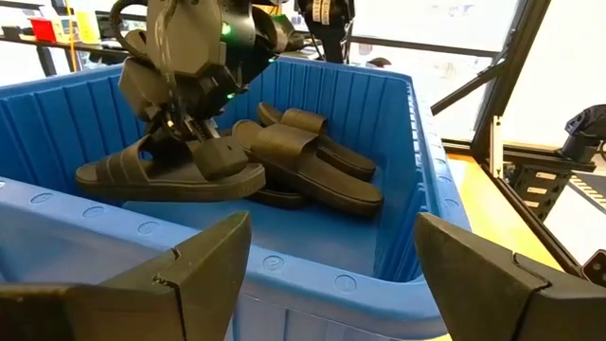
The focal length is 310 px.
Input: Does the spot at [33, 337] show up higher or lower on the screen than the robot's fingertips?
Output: The spot at [33, 337] is lower in the image.
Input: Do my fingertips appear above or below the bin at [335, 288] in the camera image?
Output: In the camera image, the fingertips are above the bin at [335, 288].
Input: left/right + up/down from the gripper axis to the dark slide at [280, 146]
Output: Go 5.0 cm left and 6.5 cm down.
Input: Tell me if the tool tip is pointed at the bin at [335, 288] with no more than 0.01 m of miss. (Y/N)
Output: N
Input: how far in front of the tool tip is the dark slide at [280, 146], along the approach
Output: Around 35.7 cm to go.
